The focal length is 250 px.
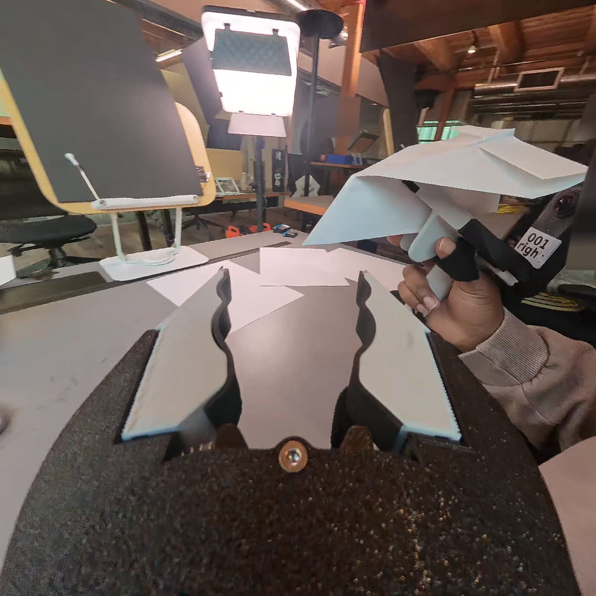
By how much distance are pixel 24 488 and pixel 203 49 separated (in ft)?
2.637

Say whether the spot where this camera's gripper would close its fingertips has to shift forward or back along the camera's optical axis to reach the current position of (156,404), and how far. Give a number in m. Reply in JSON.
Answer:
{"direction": "back", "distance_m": 0.087}

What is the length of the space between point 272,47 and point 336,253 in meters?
0.516

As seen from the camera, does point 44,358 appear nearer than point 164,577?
No

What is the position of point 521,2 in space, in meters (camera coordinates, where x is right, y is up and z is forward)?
(2.465, 3.261, 2.764)

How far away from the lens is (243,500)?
0.150ft

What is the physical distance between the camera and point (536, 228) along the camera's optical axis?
0.249 metres

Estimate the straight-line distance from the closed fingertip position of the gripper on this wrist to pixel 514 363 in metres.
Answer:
0.263

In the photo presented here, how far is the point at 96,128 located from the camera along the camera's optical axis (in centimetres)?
49.1

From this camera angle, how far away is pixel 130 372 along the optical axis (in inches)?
2.95

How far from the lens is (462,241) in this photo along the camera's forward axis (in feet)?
0.742

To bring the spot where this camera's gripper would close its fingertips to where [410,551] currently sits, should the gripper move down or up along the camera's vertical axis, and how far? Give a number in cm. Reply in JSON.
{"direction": "down", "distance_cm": 5.5}

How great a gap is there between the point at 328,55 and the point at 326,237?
589.0 cm

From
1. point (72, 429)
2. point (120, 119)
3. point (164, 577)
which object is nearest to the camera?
point (164, 577)

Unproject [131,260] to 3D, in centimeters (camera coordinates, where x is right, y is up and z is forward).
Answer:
(-42.3, 9.5, 63.6)

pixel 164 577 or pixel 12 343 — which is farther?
pixel 12 343

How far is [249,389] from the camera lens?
1.042 feet

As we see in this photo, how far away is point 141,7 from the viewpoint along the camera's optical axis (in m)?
2.939

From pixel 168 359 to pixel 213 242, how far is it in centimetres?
81.3

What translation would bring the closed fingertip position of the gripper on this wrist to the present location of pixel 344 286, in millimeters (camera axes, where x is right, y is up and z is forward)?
(112, 13, 445)

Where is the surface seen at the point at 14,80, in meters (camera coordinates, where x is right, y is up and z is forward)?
(-0.475, 0.364, 0.419)

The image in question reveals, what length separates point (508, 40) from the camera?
4.326m

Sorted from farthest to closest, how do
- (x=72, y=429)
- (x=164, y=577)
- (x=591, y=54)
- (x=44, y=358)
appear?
(x=591, y=54) > (x=44, y=358) > (x=72, y=429) > (x=164, y=577)

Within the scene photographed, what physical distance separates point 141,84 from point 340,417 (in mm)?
776

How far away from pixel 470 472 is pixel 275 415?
0.263 m

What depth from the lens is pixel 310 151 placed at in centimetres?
297.8
